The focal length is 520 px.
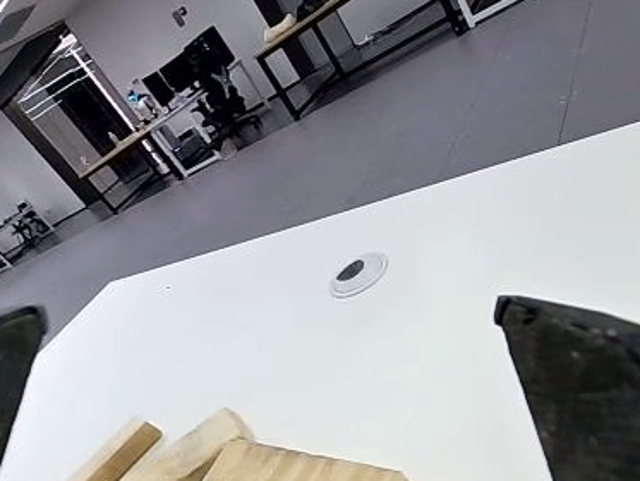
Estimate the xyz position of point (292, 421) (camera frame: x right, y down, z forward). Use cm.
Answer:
(-1.8, 11.9, 33.6)

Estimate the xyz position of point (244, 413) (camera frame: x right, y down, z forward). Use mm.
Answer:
(-55, 127, 374)

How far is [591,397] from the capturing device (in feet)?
0.24

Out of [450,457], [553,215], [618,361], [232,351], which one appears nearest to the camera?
[618,361]

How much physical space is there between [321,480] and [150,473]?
6.76 inches

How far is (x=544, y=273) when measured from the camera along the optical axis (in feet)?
1.02

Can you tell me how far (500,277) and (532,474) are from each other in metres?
0.14

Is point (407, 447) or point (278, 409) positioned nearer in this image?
point (407, 447)

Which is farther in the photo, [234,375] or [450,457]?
[234,375]

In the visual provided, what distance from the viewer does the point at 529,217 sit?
362 mm

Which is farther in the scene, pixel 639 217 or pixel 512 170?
pixel 512 170

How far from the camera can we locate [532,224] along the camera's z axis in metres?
0.35

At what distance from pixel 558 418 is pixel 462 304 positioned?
25.6 centimetres

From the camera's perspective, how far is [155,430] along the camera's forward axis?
41.3cm

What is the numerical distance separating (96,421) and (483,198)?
422mm

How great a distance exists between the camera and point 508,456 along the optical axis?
23.1cm

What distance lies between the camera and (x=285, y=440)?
1.065 ft

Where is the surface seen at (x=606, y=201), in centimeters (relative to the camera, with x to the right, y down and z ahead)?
(17.3, -2.3, 33.0)

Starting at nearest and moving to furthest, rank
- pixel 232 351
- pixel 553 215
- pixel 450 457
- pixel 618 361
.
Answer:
pixel 618 361, pixel 450 457, pixel 553 215, pixel 232 351

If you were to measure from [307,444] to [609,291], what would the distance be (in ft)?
0.61

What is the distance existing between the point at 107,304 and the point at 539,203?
2.181 feet

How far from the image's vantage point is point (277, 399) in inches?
14.38

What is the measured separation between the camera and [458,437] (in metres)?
0.25
